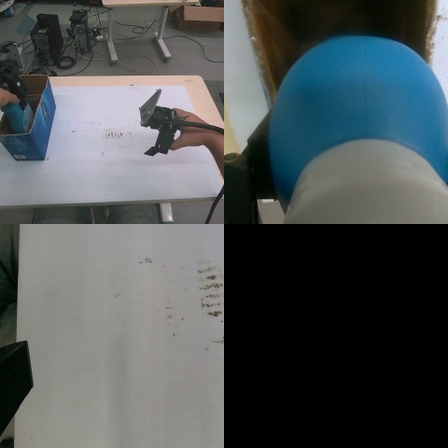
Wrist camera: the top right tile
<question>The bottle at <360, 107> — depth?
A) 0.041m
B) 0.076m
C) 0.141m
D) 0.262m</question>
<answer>B</answer>
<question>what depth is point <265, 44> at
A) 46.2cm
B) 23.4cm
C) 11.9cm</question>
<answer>C</answer>
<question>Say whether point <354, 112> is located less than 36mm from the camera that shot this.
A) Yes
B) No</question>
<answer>B</answer>
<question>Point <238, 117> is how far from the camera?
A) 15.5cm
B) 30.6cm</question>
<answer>B</answer>
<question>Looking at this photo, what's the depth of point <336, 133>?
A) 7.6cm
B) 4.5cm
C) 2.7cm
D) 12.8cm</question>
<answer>A</answer>
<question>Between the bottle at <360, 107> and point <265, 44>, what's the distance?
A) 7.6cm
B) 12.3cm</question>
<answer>A</answer>
